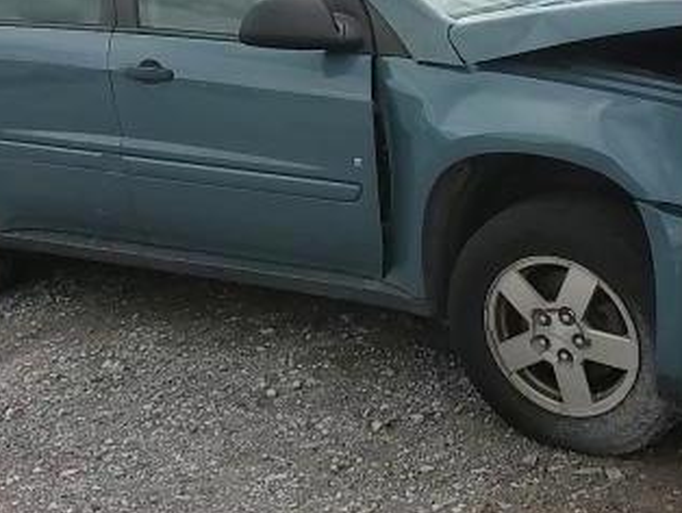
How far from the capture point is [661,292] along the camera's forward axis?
3.03 metres

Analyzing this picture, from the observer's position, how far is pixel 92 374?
440 centimetres

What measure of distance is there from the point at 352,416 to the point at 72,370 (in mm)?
1172

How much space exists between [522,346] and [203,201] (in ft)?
4.19

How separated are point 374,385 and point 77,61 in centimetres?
159

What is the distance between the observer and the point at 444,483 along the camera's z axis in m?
3.46

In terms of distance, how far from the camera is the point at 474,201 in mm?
3542

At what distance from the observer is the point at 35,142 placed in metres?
4.54

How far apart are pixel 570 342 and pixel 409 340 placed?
1144mm

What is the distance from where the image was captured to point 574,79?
3.19m

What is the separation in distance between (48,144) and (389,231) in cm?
153

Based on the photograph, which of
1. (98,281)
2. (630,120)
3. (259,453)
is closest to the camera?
(630,120)

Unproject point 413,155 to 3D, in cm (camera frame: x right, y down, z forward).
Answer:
(22, -30, 353)

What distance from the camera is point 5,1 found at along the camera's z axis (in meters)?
4.65

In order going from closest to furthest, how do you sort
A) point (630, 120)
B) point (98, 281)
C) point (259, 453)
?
point (630, 120) → point (259, 453) → point (98, 281)

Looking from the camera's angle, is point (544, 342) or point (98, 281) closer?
point (544, 342)

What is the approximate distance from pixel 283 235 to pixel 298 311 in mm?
847

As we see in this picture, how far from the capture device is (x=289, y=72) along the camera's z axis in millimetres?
3746

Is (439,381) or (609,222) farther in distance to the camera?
(439,381)

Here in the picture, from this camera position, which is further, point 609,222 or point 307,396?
point 307,396

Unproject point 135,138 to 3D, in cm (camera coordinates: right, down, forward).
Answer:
(-73, -42, 421)

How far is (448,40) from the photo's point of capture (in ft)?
11.3

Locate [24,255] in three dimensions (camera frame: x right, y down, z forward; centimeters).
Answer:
(-140, -1, 532)
